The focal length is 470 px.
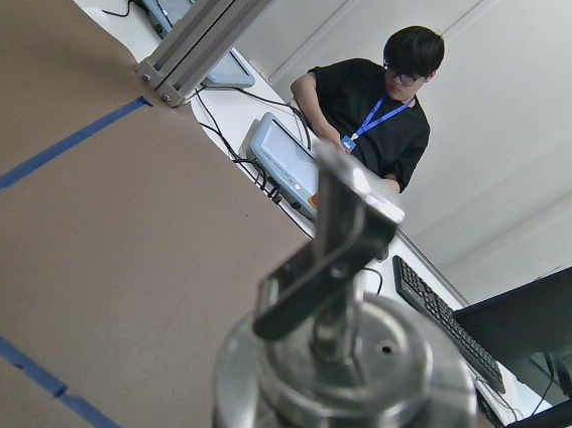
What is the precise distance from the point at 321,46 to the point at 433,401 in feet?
7.813

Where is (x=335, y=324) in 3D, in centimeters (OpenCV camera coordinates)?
(1.7, 3.7, 15.6)

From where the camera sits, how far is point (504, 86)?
7.615 feet

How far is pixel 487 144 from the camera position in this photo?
2.465 metres

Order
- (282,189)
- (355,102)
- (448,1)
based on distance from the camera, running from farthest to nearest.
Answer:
(448,1) → (355,102) → (282,189)

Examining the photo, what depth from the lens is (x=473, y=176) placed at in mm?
2556

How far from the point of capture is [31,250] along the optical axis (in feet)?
1.093

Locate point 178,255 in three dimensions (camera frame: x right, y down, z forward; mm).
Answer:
(-103, 40, 445)

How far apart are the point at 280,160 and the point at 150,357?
64.3 centimetres

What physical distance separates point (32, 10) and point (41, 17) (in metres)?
0.010

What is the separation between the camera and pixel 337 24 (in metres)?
2.299

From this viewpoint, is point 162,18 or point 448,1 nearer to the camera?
point 162,18

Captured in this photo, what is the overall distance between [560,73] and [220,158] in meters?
2.252

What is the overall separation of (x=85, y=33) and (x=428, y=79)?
1.477 m

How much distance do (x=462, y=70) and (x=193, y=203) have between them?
7.104ft

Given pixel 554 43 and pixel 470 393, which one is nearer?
pixel 470 393

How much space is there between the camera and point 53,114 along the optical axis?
430mm

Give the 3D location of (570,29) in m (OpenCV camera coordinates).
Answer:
(1.321, -0.858, 2.175)

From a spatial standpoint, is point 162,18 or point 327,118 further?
point 327,118

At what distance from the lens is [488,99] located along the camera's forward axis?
2.361m

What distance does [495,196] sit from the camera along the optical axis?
8.475 ft

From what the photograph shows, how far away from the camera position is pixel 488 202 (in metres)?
2.604

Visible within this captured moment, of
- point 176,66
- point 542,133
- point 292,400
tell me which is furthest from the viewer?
point 542,133
